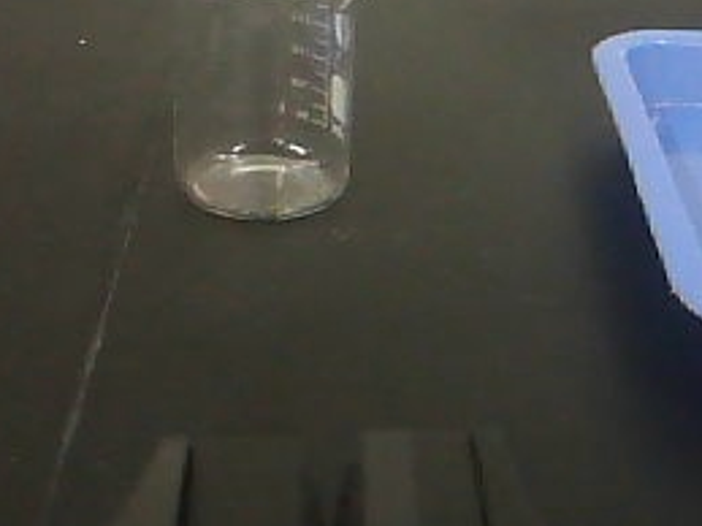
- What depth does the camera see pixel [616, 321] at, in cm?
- 46.1 cm
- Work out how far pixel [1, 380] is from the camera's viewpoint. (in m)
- 0.420 m
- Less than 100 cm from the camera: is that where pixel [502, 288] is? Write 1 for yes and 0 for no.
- 1
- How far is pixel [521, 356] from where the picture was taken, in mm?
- 442 mm
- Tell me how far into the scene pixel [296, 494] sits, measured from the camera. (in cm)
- 10.4 cm
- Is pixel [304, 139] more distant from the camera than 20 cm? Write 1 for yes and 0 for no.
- 1
